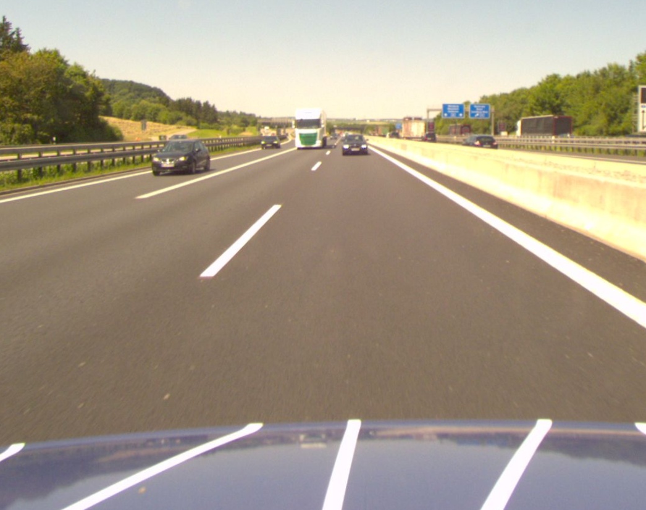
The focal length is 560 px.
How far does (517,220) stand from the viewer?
9908 mm

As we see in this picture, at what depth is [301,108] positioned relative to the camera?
5492cm

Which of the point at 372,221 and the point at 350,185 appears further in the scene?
the point at 350,185

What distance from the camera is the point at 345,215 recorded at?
1122 cm

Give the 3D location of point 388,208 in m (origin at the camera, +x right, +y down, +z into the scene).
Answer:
(1.45, -1.03, 12.11)

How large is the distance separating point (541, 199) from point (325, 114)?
2199 inches

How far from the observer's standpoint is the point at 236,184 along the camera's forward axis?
740 inches

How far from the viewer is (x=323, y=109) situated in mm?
54346

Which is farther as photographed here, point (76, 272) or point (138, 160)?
point (138, 160)

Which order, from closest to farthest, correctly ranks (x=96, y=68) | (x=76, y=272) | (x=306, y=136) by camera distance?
(x=76, y=272) < (x=306, y=136) < (x=96, y=68)

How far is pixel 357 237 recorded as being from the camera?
9.12 meters

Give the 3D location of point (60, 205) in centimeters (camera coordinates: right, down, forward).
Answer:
(-665, -136, 1485)

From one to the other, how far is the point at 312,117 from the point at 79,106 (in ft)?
85.1

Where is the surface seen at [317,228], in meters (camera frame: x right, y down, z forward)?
(-0.05, -0.49, 9.88)

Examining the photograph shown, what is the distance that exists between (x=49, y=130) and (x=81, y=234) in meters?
49.0

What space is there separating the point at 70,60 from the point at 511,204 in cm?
5752

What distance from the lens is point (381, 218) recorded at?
10.6 meters

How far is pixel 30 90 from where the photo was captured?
168 ft

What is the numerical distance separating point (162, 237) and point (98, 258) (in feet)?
5.10

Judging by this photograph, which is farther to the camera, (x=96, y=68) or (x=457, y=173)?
(x=96, y=68)

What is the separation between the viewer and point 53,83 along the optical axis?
55208 mm

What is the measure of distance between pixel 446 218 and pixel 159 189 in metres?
11.0

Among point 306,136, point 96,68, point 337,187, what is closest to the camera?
point 337,187
